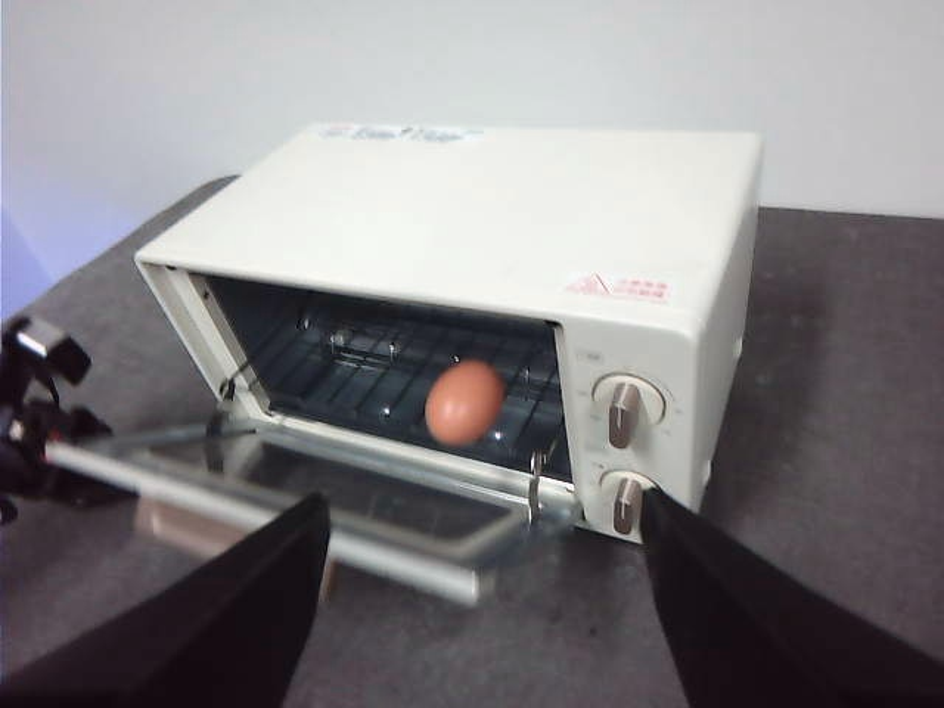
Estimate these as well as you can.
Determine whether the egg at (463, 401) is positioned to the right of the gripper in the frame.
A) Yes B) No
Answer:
B) No
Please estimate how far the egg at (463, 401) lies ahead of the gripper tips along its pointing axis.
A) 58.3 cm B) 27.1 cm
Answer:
B) 27.1 cm
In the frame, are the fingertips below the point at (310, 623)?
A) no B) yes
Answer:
A) no
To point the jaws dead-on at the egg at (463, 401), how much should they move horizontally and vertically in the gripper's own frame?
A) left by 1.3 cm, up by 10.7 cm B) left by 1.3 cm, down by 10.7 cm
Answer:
B) left by 1.3 cm, down by 10.7 cm
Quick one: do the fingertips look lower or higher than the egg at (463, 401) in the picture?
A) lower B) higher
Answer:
A) lower
